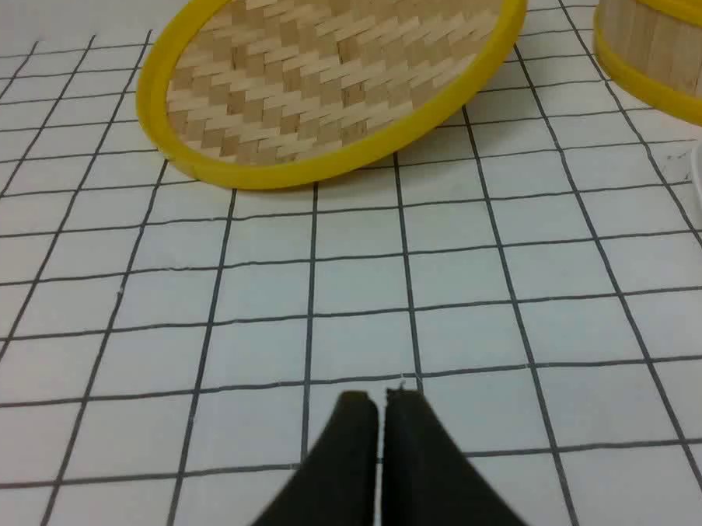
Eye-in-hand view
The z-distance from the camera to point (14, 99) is 509 mm.
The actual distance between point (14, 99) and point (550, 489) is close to 451 mm.
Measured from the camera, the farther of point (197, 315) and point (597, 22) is point (597, 22).
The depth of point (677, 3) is 386 mm.
